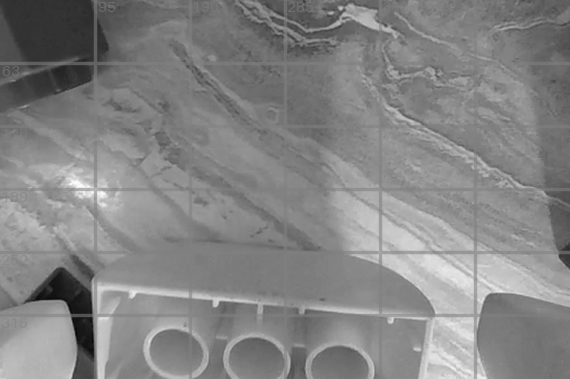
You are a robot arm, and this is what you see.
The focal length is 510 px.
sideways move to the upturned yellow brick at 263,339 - 3mm to the left.
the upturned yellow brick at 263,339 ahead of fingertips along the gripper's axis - 7mm.
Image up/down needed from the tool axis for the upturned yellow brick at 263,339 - Down.
